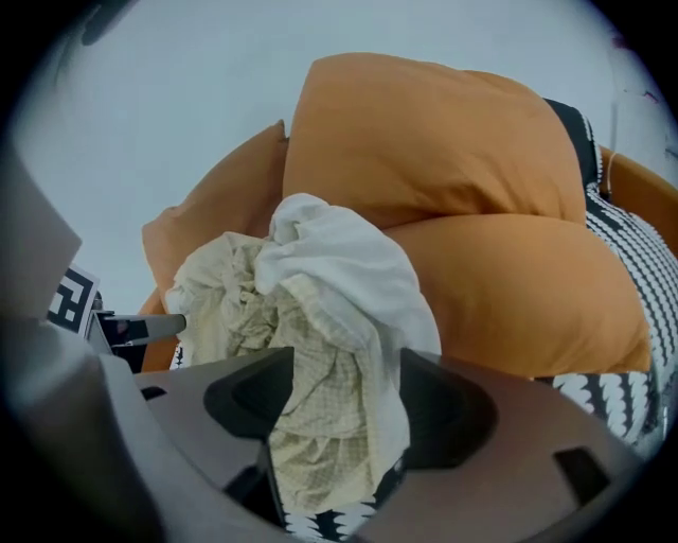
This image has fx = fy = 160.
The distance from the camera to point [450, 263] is 99 millimeters.
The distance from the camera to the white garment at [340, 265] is 101 millimeters.
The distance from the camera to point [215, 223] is 247 millimeters.
